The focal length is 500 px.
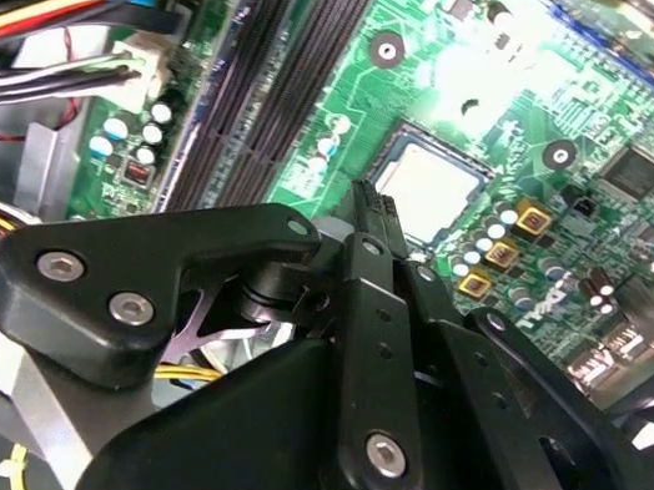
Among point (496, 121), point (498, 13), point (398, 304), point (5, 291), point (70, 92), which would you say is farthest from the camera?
point (496, 121)

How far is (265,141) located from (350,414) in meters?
0.128

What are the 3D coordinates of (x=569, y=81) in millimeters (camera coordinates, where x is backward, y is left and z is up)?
(-165, -82, 55)

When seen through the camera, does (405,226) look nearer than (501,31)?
No

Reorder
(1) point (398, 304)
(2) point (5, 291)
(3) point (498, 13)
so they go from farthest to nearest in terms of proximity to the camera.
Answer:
(3) point (498, 13) > (1) point (398, 304) > (2) point (5, 291)

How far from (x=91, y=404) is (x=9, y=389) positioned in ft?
0.052

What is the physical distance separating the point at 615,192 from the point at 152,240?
0.175 metres

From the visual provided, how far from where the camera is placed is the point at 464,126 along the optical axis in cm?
17.5

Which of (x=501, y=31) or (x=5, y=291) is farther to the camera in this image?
(x=501, y=31)

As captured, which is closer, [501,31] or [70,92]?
[70,92]

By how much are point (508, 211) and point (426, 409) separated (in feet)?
0.397

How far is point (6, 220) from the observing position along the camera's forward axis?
0.182 metres

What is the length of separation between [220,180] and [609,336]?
0.187 m

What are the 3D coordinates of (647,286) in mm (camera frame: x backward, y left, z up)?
(-205, -134, -17)

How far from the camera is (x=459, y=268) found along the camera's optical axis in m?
0.202

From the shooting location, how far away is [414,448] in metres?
0.066

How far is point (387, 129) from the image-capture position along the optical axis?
0.177 meters

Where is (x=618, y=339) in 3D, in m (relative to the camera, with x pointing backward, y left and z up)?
(-0.224, -0.134, -0.044)

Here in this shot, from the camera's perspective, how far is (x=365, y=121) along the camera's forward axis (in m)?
0.176

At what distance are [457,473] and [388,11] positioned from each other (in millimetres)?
135

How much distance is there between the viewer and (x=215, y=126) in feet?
0.563

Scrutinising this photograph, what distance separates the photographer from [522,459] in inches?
2.89

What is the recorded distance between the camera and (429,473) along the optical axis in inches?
2.85
